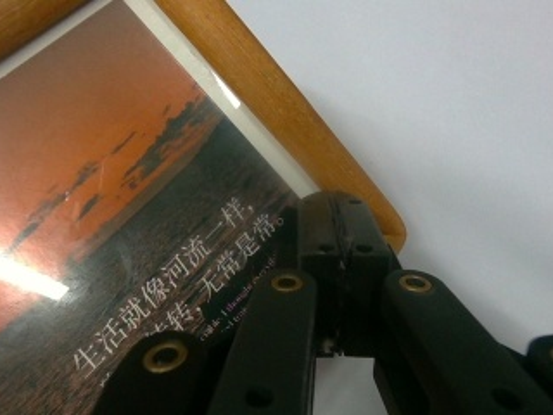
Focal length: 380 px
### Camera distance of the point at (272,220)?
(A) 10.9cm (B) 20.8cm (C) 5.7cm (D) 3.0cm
A

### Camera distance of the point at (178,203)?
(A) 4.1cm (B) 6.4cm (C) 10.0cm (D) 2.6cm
C

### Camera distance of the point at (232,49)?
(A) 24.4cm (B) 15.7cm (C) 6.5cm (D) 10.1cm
D

